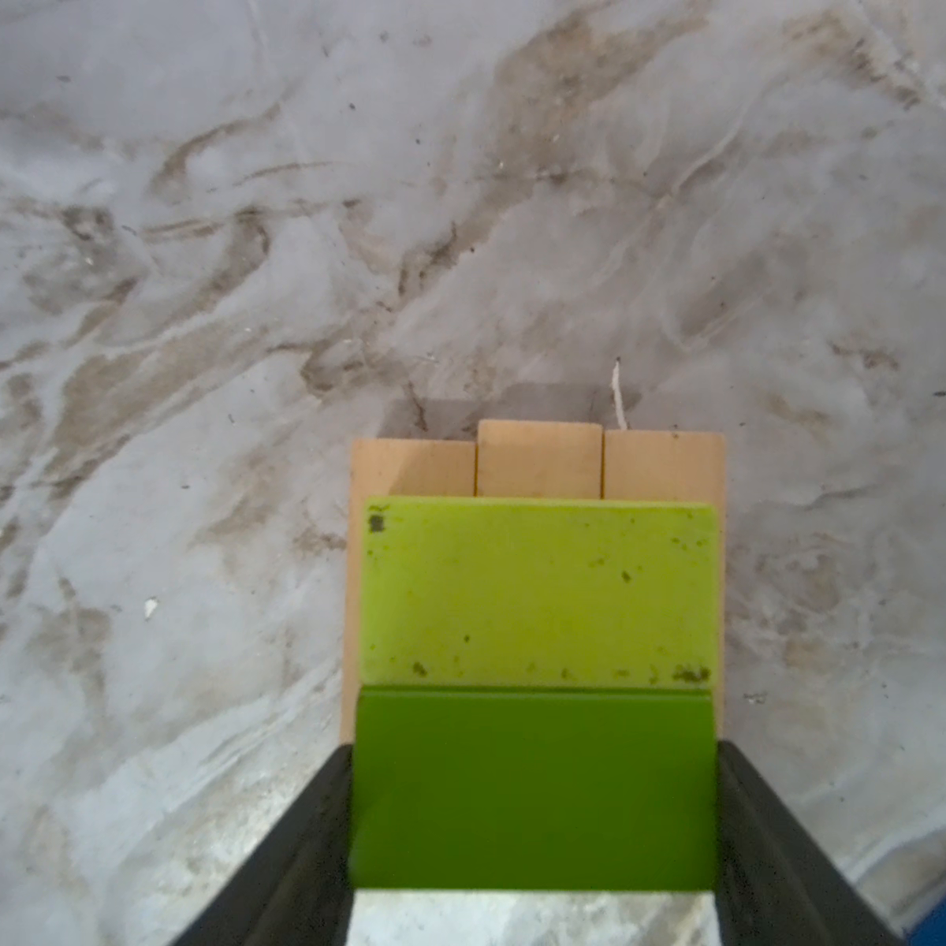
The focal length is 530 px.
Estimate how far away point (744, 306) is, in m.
0.121
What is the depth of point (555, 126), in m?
0.122
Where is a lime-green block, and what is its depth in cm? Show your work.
Location: (512, 790)
Edge pixels: (353, 787), (715, 791)
Span in the image = sqrt((715 - 353)^2 + (791 - 787)^2) = 362 px
True span ≈ 5.9 cm
Distance from the camera = focal length * true span / span in the image = 530 * 5.9 / 362 = 8.6 cm
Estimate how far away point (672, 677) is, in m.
0.088
